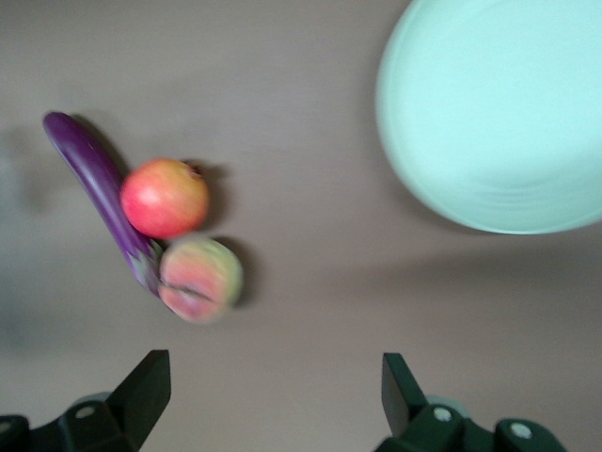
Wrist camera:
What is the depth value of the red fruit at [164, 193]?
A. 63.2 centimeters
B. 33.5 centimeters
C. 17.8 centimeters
B

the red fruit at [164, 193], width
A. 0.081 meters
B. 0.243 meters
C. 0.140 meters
A

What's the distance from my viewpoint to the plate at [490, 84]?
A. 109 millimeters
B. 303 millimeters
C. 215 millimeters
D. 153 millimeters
B

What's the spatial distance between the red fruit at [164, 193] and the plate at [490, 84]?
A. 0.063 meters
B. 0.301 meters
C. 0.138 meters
B

